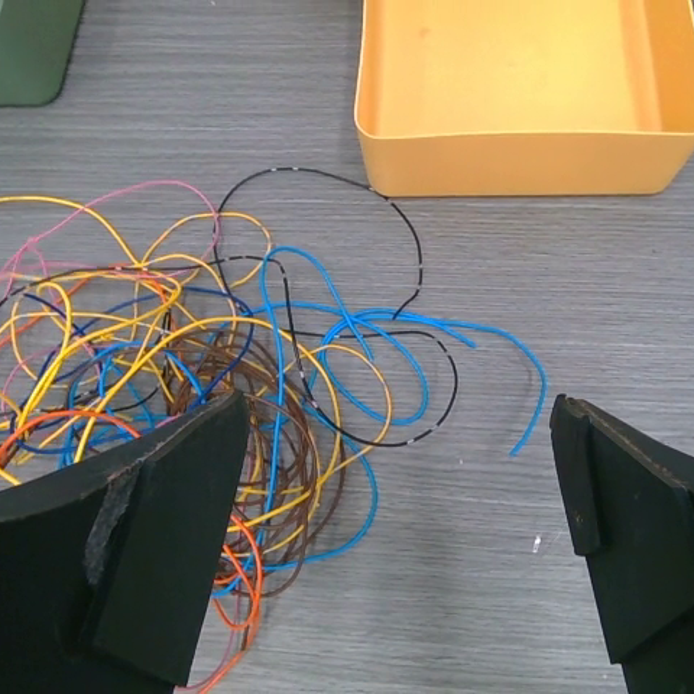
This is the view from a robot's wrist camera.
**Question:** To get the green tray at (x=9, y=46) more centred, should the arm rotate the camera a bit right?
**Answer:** no

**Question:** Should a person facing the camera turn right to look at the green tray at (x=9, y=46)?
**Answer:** yes

